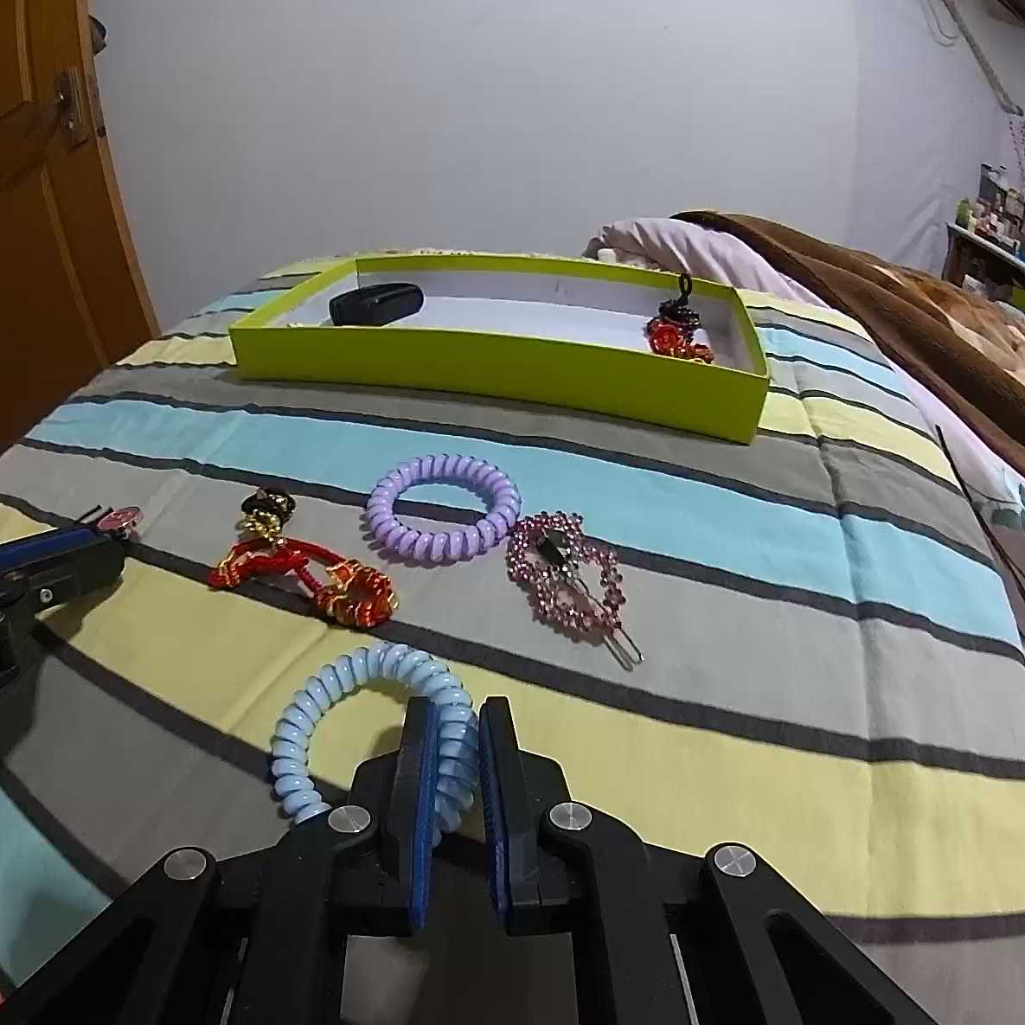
(1) Which side of the image has the shallow lime-green cardboard tray @ [694, 396] in it, left or right?
Solution: right
(2) If the wrist turned the camera toward the striped cloth @ [828, 704], would it be turning left or right?
Solution: right
